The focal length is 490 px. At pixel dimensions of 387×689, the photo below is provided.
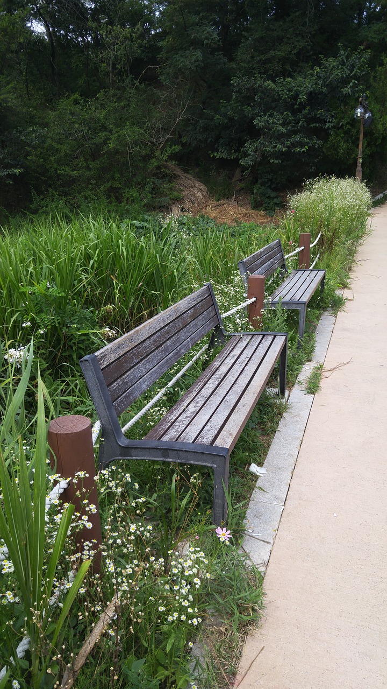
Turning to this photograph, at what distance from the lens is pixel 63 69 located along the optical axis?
22.0 meters

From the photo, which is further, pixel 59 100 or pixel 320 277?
pixel 59 100

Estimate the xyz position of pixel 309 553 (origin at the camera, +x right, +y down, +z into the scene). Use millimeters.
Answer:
(516, 927, 2176)

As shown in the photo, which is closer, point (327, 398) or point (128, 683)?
point (128, 683)

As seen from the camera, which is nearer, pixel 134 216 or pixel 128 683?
pixel 128 683

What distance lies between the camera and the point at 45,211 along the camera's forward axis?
15.7m

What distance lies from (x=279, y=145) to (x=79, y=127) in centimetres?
694

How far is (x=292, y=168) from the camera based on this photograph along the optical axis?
62.4ft

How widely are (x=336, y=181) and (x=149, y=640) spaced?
47.0 ft

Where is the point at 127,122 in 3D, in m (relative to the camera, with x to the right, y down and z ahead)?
(-2.22, -7.47, 16.47)

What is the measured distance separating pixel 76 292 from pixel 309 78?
17.2 meters

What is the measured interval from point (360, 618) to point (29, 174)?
1769 cm

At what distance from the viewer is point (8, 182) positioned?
52.0 ft

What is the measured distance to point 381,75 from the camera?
19.0m

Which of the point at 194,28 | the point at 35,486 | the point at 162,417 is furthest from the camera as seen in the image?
the point at 194,28

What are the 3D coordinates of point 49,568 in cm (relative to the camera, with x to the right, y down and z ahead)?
(-37, 58, 127)

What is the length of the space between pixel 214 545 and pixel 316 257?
5.67 m

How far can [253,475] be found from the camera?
2707 millimetres

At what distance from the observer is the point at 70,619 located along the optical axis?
1.52 metres

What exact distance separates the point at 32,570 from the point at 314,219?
728 centimetres

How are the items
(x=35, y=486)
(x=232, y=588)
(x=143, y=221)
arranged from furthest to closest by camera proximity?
(x=143, y=221) → (x=232, y=588) → (x=35, y=486)

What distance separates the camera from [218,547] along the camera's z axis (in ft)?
6.23

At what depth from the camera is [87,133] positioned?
644 inches
